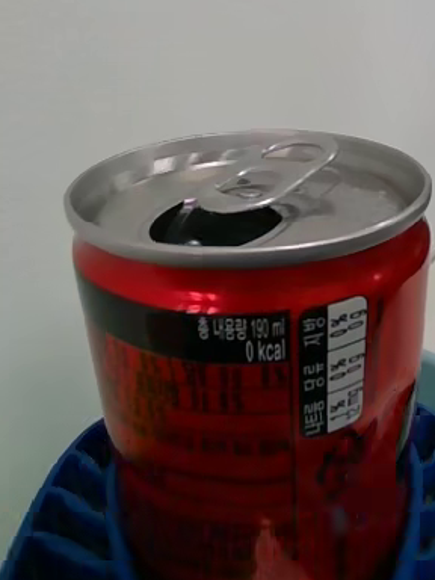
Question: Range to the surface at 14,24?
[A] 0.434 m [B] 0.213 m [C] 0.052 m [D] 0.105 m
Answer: [B] 0.213 m

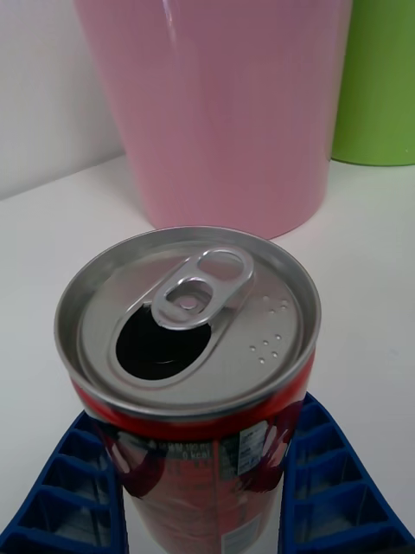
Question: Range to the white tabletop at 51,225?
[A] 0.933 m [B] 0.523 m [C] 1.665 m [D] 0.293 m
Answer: [D] 0.293 m

